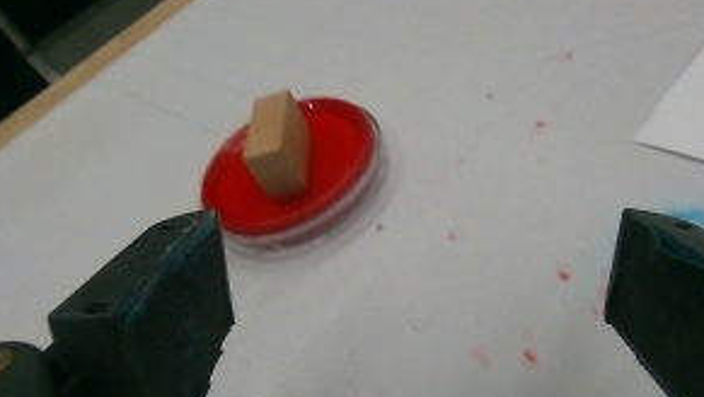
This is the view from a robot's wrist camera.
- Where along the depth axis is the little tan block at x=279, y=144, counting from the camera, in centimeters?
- 17.8cm.
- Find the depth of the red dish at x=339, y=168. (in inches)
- 7.8in.
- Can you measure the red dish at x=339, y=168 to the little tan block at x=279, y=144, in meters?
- 0.028m.
